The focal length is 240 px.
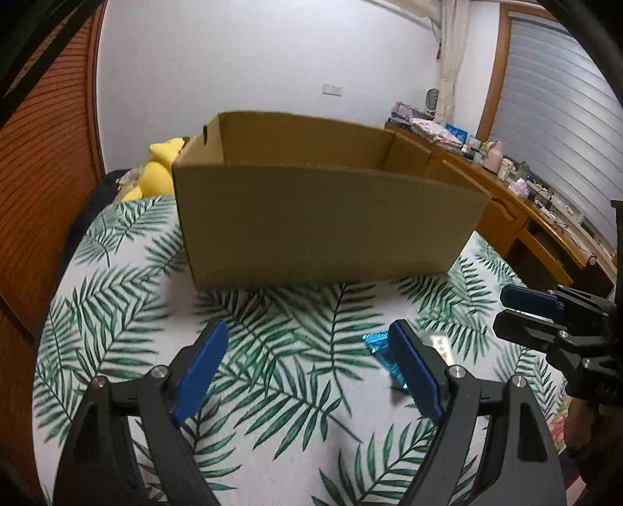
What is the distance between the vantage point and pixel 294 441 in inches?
4.89

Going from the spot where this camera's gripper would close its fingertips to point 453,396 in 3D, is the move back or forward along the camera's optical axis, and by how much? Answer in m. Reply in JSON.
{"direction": "back", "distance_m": 0.072}

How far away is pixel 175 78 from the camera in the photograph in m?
1.178

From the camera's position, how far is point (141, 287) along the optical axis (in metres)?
0.192

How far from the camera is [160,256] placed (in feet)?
0.747

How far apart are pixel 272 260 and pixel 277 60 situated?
1.890 metres

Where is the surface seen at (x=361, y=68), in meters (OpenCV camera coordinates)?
(0.438, -1.602, 1.517)

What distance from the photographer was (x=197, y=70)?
1.198 m

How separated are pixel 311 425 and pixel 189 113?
1.996 meters

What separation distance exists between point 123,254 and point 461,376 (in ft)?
1.034

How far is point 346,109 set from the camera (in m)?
1.771

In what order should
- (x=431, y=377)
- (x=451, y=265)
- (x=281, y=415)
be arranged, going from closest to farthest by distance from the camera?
(x=431, y=377)
(x=281, y=415)
(x=451, y=265)

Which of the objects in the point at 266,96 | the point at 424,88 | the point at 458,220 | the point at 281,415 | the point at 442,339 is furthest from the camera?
the point at 424,88

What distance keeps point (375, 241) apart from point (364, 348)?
0.095 meters

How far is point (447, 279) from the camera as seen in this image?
0.276 m

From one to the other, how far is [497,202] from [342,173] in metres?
1.437

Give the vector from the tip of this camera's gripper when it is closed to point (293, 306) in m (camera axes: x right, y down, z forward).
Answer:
(-0.014, 0.009, 0.082)

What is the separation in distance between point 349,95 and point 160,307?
6.985 ft

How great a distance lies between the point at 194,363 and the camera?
0.076 meters

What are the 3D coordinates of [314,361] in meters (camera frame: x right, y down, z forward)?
(0.004, 0.080, 0.174)

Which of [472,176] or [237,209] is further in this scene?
[472,176]

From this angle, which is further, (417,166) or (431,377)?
(417,166)

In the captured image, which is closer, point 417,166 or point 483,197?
point 483,197

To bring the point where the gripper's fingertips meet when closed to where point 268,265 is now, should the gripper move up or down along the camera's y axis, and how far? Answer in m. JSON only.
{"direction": "up", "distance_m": 0.029}

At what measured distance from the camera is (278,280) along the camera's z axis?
216 millimetres

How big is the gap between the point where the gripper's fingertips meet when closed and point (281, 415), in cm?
7.6

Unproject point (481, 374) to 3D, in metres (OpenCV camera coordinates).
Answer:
(0.173, 0.117, 0.173)
